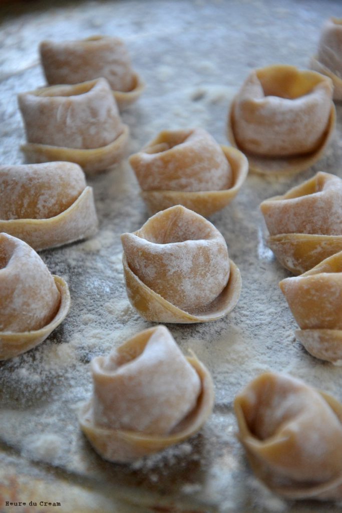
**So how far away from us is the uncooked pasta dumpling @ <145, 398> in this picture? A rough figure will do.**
~0.23 metres

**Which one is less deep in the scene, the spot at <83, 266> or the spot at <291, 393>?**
The spot at <291, 393>

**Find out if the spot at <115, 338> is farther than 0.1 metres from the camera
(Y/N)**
Y

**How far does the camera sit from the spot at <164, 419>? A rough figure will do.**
~0.24 metres

